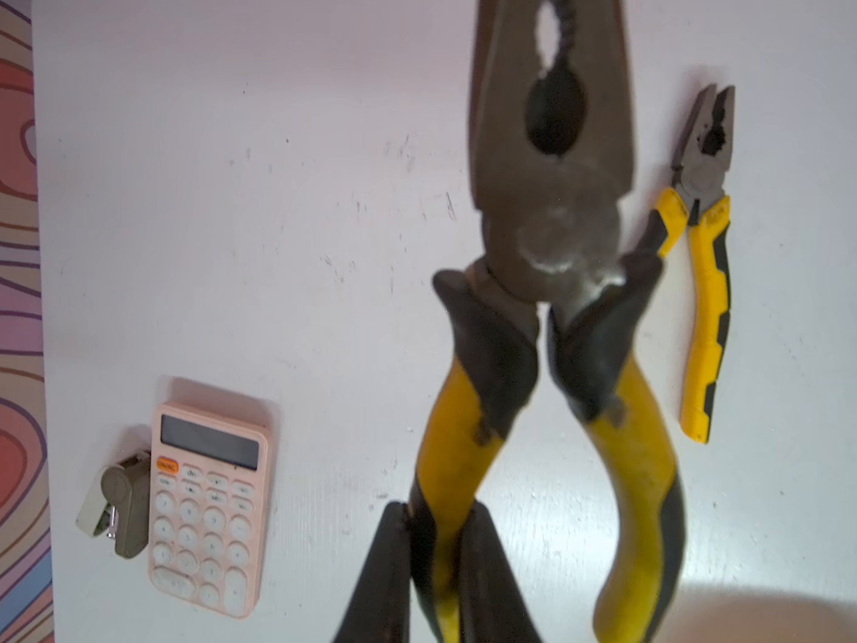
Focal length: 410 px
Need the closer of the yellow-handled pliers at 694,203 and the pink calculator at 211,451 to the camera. The yellow-handled pliers.
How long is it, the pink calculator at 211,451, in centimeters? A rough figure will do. ~14 centimeters.
